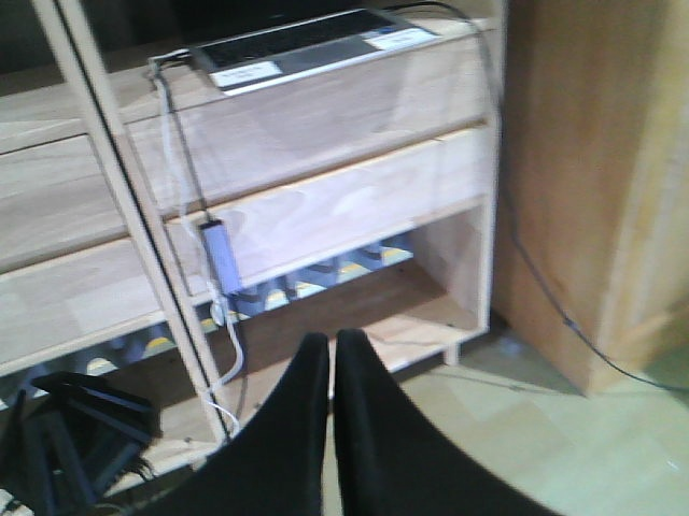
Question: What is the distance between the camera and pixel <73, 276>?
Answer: 29.6 in.

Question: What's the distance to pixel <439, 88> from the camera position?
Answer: 32.7 in.

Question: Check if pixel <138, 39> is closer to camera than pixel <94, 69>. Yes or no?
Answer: No.

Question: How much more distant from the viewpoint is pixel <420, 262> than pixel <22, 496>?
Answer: 17.2 in.

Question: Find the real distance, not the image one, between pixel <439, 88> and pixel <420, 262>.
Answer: 25.2 in.

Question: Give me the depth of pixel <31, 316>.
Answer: 29.8 in.

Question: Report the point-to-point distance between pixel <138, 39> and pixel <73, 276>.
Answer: 17.3 in.

